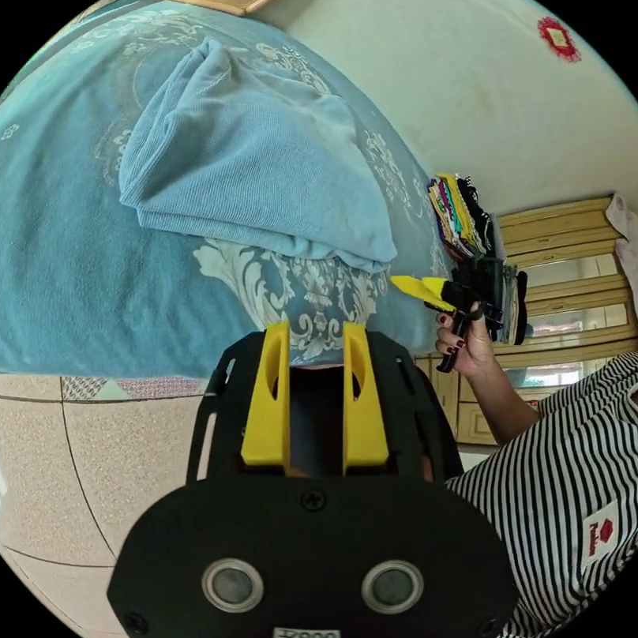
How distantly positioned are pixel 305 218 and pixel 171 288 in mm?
137

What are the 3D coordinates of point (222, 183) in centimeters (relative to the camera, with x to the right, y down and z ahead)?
(-7.7, -11.1, 15.2)

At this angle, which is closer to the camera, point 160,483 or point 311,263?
point 311,263

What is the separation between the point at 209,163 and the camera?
0.145m

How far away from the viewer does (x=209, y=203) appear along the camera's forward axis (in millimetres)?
153

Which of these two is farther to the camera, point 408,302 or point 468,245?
point 468,245

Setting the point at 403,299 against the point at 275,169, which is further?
the point at 403,299

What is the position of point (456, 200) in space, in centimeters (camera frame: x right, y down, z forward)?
(68.2, -59.3, 89.8)

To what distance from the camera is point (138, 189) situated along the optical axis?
0.111 metres

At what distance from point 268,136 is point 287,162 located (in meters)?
0.033

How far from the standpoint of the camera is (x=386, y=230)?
29.8 centimetres

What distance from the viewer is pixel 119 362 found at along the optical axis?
0.425 ft

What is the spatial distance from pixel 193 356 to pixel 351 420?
15.9cm

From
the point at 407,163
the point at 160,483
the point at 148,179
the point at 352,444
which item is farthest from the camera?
the point at 407,163

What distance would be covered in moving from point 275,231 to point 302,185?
0.054 m

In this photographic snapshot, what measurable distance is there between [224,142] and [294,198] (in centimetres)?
8.6

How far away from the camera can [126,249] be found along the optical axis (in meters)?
0.127

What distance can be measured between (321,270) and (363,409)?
233 mm

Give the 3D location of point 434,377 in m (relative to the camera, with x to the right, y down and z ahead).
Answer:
(0.979, 0.476, 1.690)

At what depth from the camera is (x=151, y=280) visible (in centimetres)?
14.2

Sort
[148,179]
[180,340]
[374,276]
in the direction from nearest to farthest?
[148,179], [180,340], [374,276]

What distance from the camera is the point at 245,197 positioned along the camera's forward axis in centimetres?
16.6

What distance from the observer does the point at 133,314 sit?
0.131m
